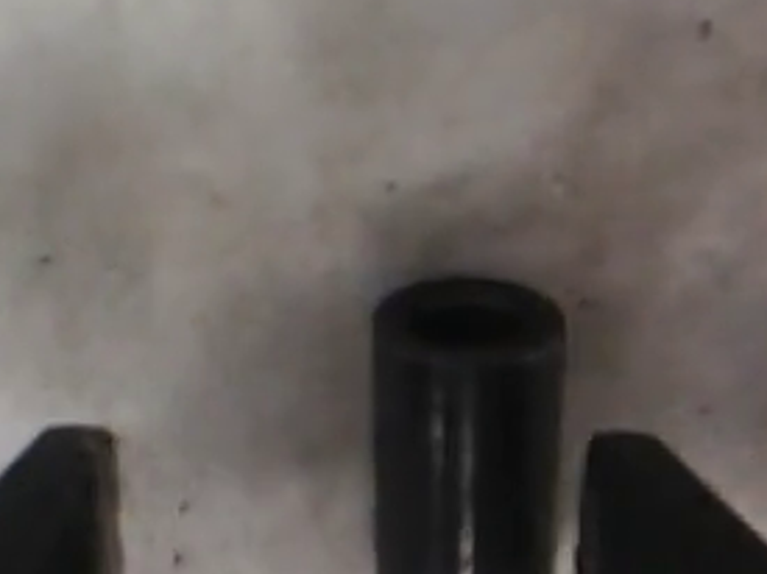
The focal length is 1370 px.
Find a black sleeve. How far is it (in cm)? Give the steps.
Position in the image: (469, 477)
Endpoints: (375, 479), (556, 479)
Size in the image = 556 - 375 = 181 px
Real size ~ 1.6 cm
Distance from the camera = focal length * real size / size in the image = 1370 * 1.6 / 181 = 12.1 cm
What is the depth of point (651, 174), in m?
0.136
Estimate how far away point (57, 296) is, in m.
0.135
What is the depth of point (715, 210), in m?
0.138
